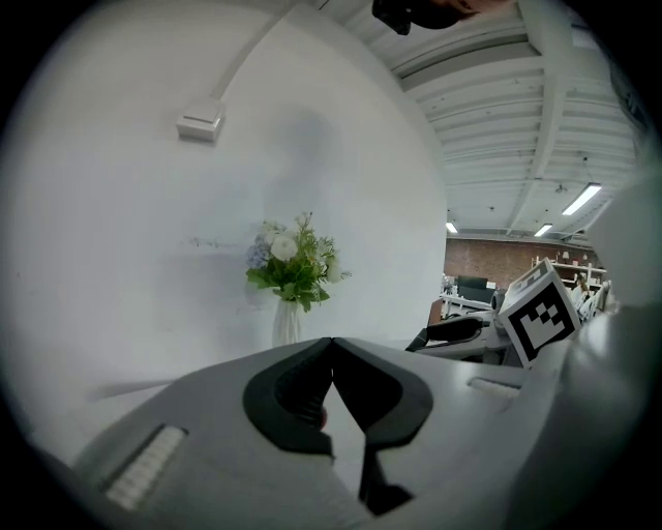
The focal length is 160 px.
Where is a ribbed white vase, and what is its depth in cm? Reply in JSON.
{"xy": [288, 312], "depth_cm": 29.8}
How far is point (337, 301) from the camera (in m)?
0.520
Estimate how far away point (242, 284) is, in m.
0.329
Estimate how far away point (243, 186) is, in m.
0.305
